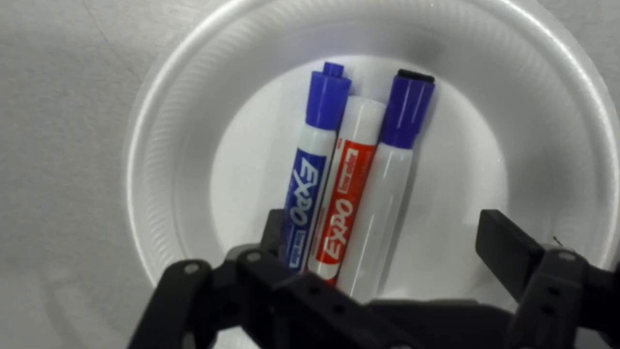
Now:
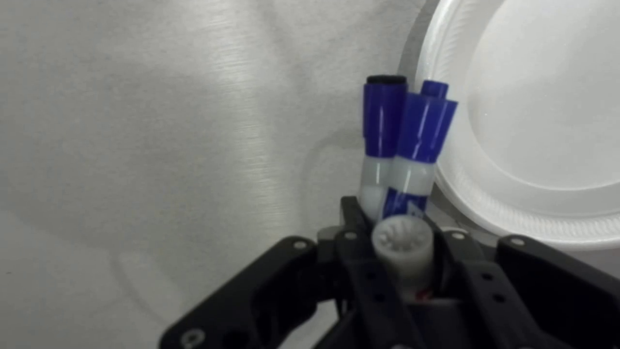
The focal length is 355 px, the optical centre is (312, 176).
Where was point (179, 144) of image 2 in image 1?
out of view
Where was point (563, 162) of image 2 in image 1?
hidden
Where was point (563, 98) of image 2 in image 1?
hidden
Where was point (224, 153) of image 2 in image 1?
out of view
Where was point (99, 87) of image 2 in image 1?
out of view
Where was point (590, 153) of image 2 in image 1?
hidden
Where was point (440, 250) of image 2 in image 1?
on the gripper
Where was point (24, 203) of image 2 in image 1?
out of view
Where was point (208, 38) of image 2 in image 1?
out of view
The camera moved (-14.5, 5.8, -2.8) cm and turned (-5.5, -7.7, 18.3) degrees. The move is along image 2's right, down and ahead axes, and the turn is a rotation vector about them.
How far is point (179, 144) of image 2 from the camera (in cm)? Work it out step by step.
In image 1: out of view, so can't triangulate
Estimated depth ≈ 26.8 cm
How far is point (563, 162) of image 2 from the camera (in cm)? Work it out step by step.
In image 1: hidden, so can't triangulate
Estimated depth ≈ 23.9 cm
